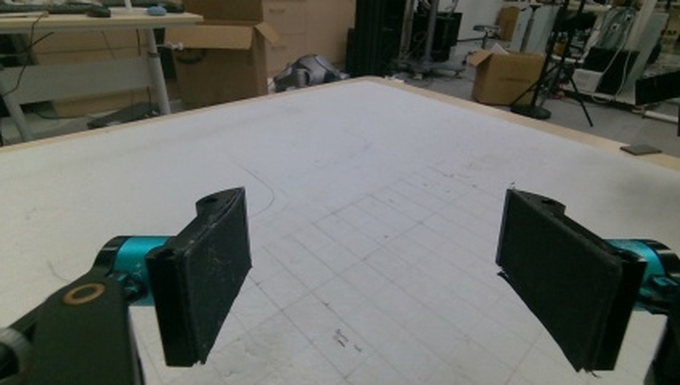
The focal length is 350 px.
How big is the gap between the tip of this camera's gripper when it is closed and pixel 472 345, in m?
0.100

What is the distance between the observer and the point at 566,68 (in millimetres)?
2752

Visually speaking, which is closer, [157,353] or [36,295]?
[157,353]

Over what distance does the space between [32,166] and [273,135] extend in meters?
0.211

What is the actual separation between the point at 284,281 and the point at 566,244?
0.151 meters

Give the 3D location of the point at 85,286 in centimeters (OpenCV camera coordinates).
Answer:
(-4.6, 1.7, 6.3)

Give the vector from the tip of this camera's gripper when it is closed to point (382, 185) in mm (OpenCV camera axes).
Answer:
(26, -13, 179)

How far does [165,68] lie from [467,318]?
2487 mm

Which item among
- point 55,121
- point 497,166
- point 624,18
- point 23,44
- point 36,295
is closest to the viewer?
point 36,295

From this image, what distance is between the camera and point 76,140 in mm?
343

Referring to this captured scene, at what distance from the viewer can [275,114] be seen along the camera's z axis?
430 millimetres

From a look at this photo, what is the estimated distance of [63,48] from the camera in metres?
1.605

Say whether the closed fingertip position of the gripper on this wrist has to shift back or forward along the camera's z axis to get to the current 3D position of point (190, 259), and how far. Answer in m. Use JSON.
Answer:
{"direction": "back", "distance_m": 0.047}

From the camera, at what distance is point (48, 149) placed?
1.064 feet

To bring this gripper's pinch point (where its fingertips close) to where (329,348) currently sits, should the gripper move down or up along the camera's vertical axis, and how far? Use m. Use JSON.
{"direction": "down", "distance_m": 0.065}

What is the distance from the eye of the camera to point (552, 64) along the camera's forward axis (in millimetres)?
2446

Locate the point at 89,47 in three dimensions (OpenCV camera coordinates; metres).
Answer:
(-1.218, -0.703, 1.673)

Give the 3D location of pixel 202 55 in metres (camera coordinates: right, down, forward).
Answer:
(-0.835, -0.832, 2.105)

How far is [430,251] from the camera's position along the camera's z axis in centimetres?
22.4

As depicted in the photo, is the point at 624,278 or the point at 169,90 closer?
the point at 624,278

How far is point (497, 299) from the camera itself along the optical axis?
0.630 ft

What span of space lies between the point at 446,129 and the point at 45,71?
1.770 meters

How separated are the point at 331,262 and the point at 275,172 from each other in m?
0.123

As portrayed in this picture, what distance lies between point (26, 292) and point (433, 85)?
3226 mm

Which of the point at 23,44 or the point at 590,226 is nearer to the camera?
the point at 590,226

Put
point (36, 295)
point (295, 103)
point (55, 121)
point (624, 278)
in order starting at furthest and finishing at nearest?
point (55, 121)
point (295, 103)
point (36, 295)
point (624, 278)

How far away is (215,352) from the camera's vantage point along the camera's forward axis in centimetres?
15.7
